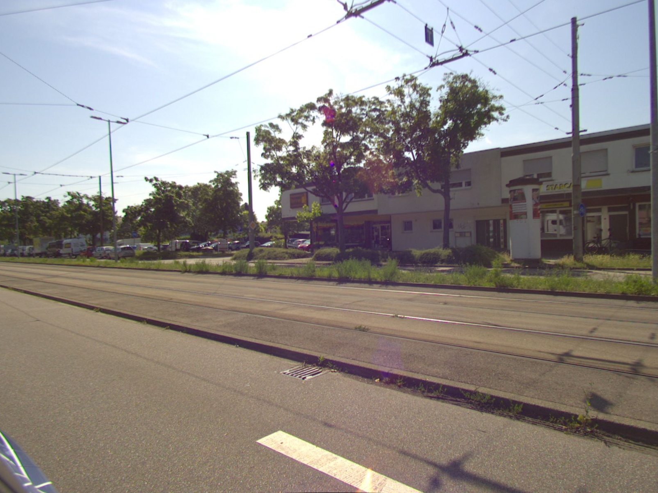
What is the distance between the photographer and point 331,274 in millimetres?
14465

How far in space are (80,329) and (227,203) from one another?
139 feet

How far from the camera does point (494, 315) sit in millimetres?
7351

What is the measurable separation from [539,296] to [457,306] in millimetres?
2288

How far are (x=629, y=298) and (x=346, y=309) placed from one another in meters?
5.96

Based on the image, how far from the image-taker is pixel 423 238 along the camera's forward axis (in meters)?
33.2

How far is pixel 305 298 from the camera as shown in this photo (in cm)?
1066

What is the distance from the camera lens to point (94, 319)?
9.15 m

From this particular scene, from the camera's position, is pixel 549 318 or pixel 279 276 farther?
pixel 279 276

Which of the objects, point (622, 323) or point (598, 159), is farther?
point (598, 159)

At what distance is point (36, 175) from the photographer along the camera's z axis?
22.8 metres

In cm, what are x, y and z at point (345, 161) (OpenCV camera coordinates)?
(116, -574, 2856)

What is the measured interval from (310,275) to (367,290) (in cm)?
352

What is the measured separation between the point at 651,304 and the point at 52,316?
12.9 meters

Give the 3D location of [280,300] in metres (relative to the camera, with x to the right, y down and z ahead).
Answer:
(-1.23, 1.33, 10.39)

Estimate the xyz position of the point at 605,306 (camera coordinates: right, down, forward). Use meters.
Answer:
(5.42, 1.15, 7.95)

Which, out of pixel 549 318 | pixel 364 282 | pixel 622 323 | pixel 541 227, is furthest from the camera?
pixel 541 227

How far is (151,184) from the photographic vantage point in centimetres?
4825

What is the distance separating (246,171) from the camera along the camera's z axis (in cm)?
3444

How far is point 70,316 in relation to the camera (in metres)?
9.74

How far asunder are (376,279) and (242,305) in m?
4.77

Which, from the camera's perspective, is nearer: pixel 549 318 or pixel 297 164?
pixel 549 318

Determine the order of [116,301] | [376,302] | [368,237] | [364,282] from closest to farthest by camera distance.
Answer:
[376,302]
[116,301]
[364,282]
[368,237]
